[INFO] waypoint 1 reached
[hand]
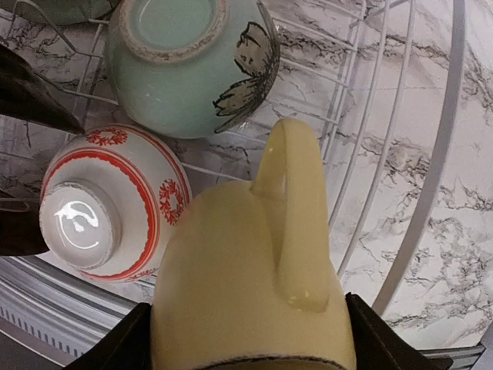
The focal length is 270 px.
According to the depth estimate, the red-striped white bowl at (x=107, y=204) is 118 mm from the camera.
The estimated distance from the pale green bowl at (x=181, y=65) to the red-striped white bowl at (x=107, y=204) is 75 mm.
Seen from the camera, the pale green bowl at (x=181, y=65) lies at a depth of 113 mm.
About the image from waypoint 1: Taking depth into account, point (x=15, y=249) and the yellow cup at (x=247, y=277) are 146 mm apart.
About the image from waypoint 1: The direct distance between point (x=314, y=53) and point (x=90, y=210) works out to 191 mm.
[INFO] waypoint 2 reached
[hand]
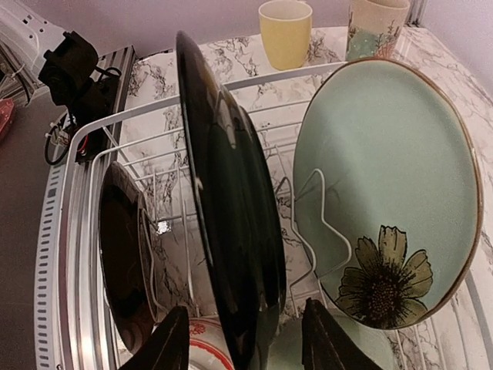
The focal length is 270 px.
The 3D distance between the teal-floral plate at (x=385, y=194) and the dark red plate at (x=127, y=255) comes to 179 mm.
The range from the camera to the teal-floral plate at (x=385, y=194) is 165 mm.
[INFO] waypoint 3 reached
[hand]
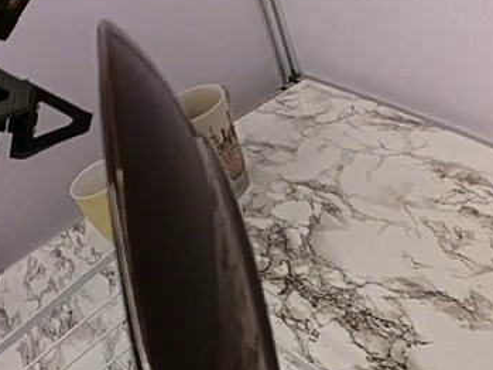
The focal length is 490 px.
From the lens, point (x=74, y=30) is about 692 mm away.
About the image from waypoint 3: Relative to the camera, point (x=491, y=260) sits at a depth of 446 mm.
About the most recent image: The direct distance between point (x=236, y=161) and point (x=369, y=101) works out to 269 mm.
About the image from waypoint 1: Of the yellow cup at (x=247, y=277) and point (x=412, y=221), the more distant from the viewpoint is point (x=412, y=221).
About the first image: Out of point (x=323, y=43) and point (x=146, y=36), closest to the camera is point (x=146, y=36).
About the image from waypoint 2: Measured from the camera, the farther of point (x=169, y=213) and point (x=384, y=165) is point (x=169, y=213).
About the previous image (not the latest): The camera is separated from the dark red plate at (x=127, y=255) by 161 mm.
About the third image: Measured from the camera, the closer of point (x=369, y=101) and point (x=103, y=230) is point (x=103, y=230).
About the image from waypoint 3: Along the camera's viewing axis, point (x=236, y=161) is 629 mm out.
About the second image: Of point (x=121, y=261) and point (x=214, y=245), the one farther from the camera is point (x=121, y=261).
